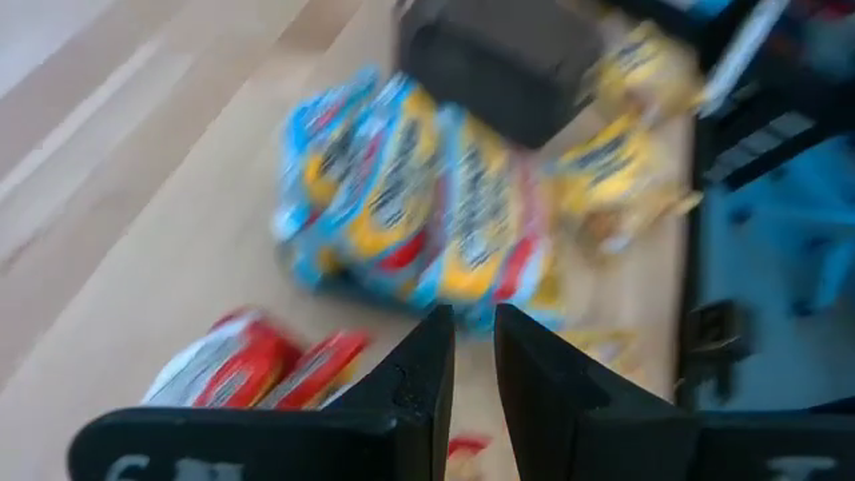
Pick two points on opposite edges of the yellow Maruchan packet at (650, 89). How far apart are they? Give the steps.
Physical size ≈ 10.8 cm
Endpoints: (614, 48), (672, 115)
Size in the image = sqrt((672 - 614)^2 + (115 - 48)^2) = 89 px
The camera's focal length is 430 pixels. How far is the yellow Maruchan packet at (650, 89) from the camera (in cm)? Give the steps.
Distance = focal length * physical size / size in the image = 430 * 10.8 / 89 = 52.2 cm
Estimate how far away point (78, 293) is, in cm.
29.9
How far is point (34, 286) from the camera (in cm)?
29.4
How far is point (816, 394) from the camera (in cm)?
146.9
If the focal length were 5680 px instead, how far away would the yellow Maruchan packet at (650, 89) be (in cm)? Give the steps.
Distance = focal length * physical size / size in the image = 5680 * 10.8 / 89 = 689.3 cm
